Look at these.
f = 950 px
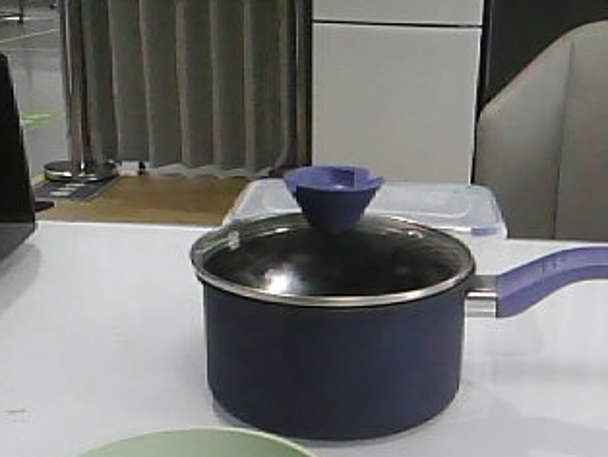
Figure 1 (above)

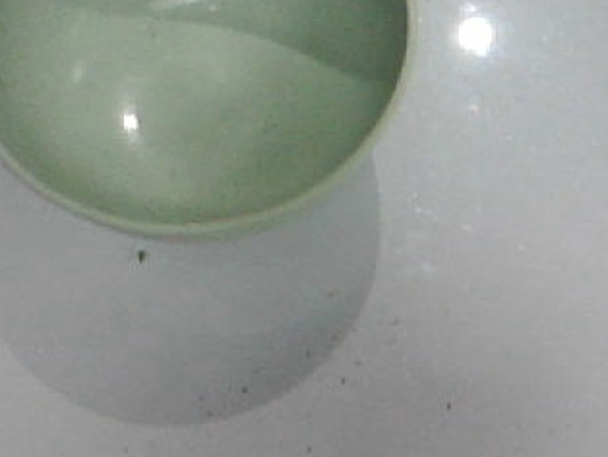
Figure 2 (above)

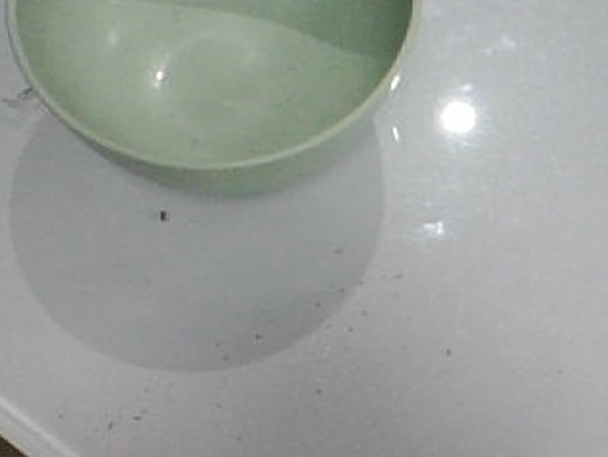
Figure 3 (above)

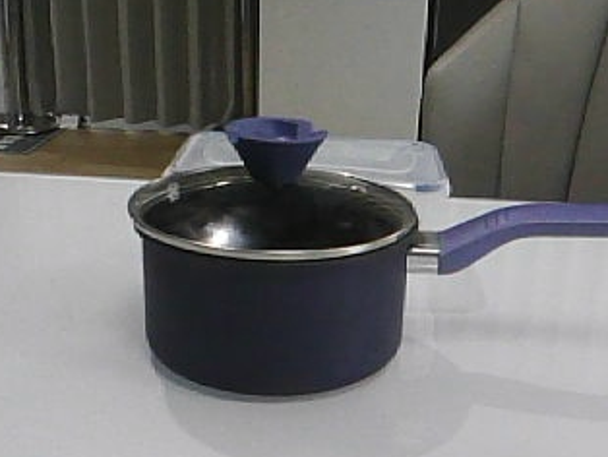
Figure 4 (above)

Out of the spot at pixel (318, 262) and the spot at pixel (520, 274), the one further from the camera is the spot at pixel (520, 274).
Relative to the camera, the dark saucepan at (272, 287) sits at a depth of 20 inches.
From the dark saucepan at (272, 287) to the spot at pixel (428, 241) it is 5 inches.
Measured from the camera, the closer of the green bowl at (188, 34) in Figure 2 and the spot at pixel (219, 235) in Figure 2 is the spot at pixel (219, 235) in Figure 2.
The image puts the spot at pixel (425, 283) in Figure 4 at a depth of 28 inches.
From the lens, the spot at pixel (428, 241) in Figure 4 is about 23 inches away.
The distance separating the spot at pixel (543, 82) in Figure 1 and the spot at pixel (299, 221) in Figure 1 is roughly 39 inches.
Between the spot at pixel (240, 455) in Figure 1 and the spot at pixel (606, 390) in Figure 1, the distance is 11 inches.
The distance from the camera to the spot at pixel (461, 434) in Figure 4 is 20 inches.
